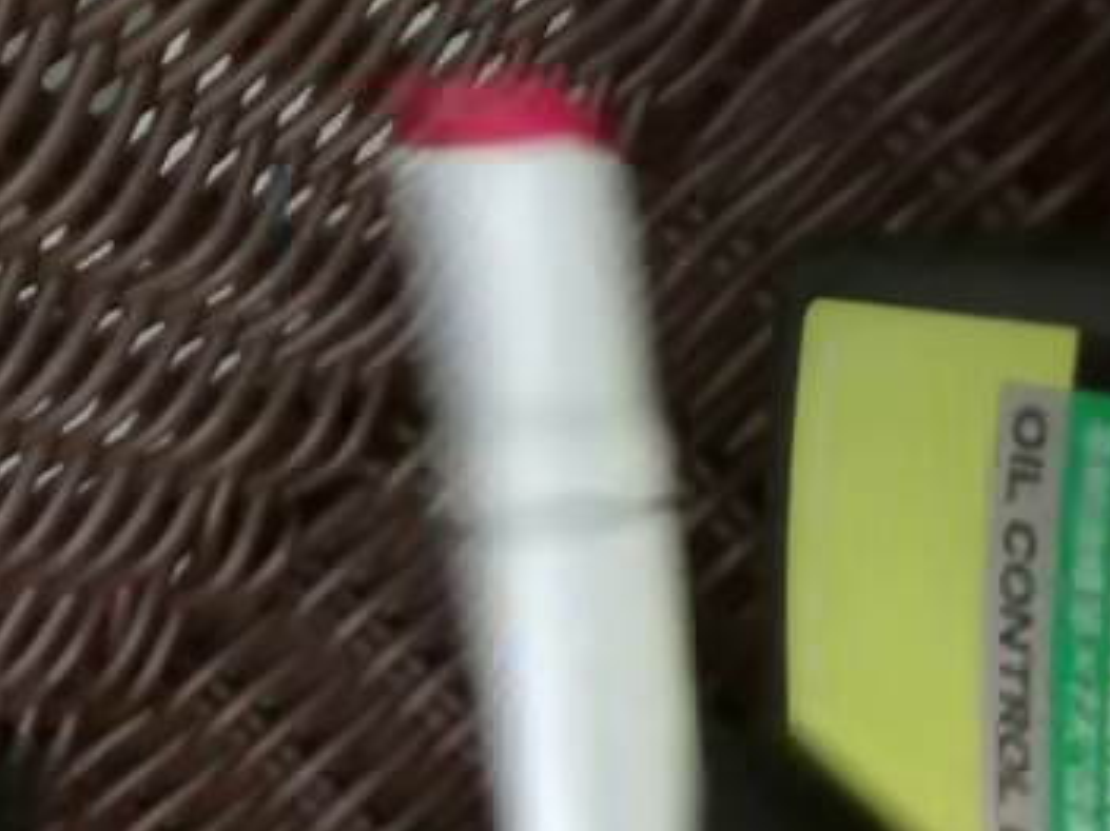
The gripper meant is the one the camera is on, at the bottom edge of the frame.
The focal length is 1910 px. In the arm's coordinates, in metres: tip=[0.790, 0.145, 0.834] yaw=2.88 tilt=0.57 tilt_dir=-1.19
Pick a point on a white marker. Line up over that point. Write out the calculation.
White marker: pixel (545, 510)
Where the gripper would land: (558, 685)
Error right in the image ≈ -0.001 m
Error up in the image ≈ 0.015 m
Image right, in the arm's axes = (cos(yaw), sin(yaw)) = (cos(2.88), sin(2.88)) = (-0.966, 0.259)
Image up, in the arm's axes = (-sin(yaw), cos(yaw)) = (-0.259, -0.966)
Move = error right * image right + error up * image up = -0.001 * (-0.966, 0.259) + 0.015 * (-0.259, -0.966) = (-0.003, -0.015) m
New position = tip + move = (0.790, 0.145) + (-0.003, -0.015) = (0.787, 0.130) m
Length of the move = sqrt((-0.003)^2 + (-0.015)^2) = 0.015 m
Lined up before moving (within 0.02 m)? 0.015 < 0.02, so yes
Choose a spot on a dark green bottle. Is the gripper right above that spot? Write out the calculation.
Dark green bottle: pixel (1051, 699)
Where the gripper would land: (558, 685)
Error right in the image ≈ 0.041 m
Error up in the image ≈ 0.005 m
Image right, in the arm's axes = (cos(yaw), sin(yaw)) = (cos(2.88), sin(2.88)) = (-0.966, 0.259)
Image up, in the arm's axes = (-sin(yaw), cos(yaw)) = (-0.259, -0.966)
Move = error right * image right + error up * image up = 0.041 * (-0.966, 0.259) + 0.005 * (-0.259, -0.966) = (-0.041, 0.006) m
New position = tip + move = (0.790, 0.145) + (-0.041, 0.006) = (0.749, 0.151) m
Length of the move = sqrt((-0.041)^2 + 0.006^2) = 0.041 m
Lined up (within 0.02 m)? 0.041 >= 0.02, so no
